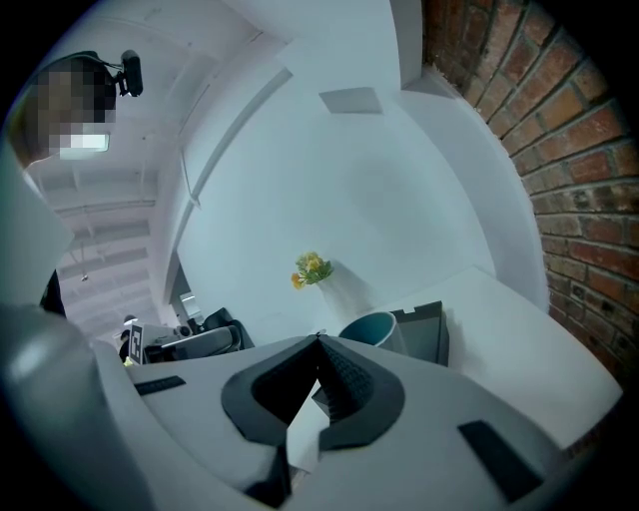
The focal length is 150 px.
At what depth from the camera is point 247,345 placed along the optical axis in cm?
114.1

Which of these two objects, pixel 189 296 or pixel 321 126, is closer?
pixel 321 126

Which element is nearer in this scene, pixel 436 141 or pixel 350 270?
pixel 436 141

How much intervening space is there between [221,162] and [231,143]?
157mm

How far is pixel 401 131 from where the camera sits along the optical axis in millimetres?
409

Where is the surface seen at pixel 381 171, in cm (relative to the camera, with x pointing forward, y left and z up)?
(50.6, -23.7, 33.1)

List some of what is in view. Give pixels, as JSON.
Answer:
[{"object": "cup", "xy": [373, 327]}]

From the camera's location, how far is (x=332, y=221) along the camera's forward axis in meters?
0.629

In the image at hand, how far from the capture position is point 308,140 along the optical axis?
595mm

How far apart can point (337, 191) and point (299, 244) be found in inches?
11.91

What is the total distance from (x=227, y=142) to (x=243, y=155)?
246mm

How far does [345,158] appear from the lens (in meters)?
0.549

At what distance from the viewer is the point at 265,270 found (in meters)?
0.857

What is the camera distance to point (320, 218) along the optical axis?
0.649m

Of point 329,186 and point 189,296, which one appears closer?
point 329,186

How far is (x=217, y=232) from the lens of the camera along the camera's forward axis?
101.0 cm

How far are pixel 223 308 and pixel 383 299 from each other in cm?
134.0

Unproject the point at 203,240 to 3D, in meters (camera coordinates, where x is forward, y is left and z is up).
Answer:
(1.136, 1.031, 0.157)
